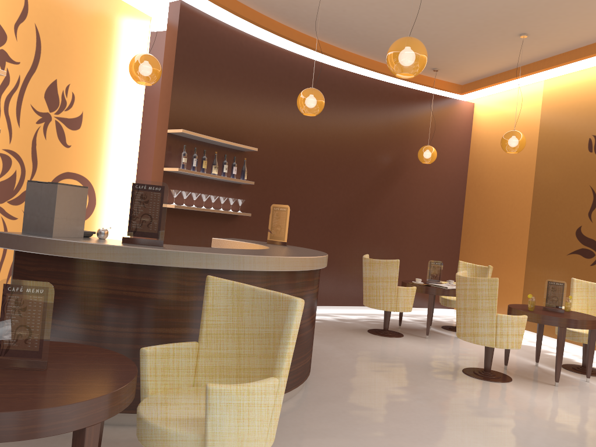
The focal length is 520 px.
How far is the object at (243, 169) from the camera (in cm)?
685.8
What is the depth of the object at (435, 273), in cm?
726.4
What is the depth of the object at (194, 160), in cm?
621.4
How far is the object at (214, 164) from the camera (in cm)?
649.1
